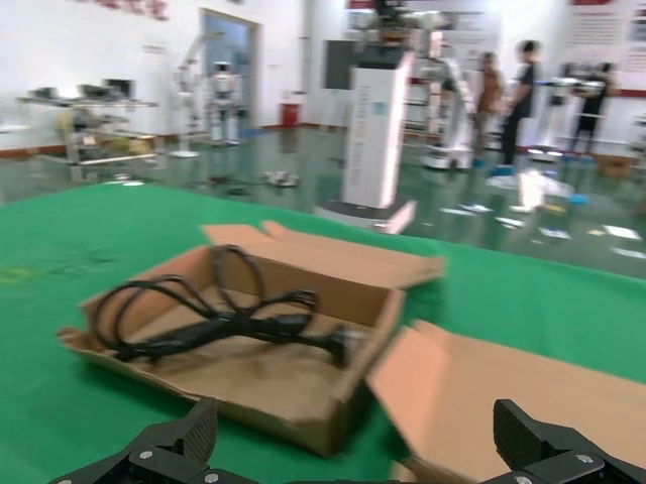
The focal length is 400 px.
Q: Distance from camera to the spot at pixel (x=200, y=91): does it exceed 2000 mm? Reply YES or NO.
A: YES.
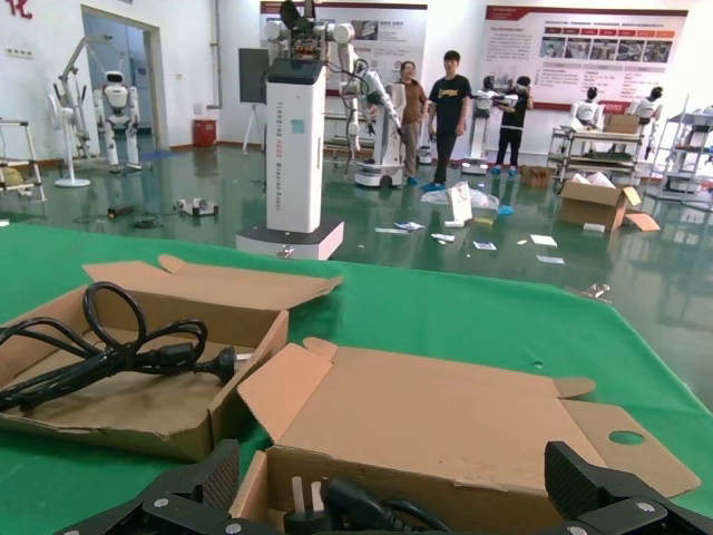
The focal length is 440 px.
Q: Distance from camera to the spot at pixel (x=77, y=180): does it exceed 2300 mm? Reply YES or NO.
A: YES.
